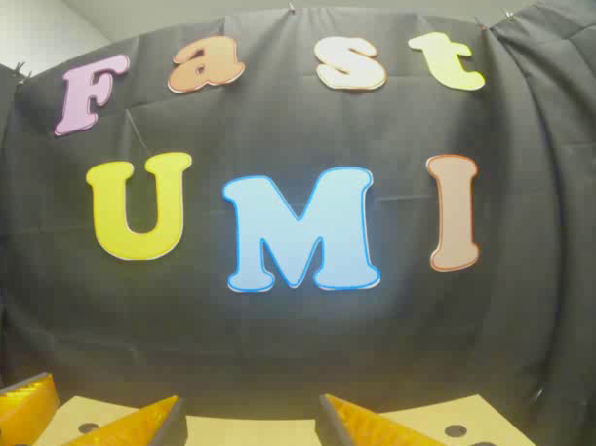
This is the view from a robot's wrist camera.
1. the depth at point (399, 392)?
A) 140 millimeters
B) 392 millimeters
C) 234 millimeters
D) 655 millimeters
D) 655 millimeters
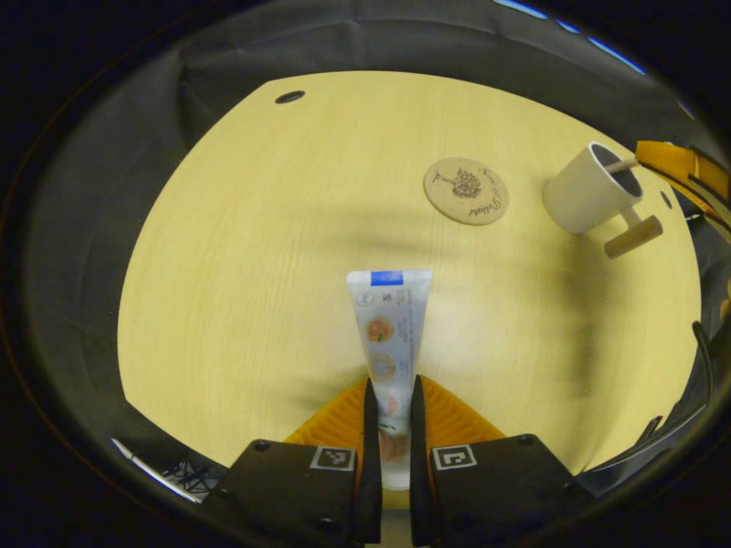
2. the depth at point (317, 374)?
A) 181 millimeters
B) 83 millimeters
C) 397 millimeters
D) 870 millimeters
A) 181 millimeters
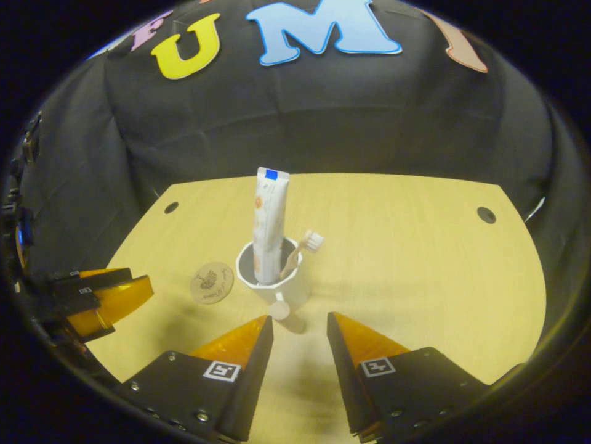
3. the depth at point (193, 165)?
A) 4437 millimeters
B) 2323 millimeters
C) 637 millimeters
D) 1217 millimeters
C) 637 millimeters
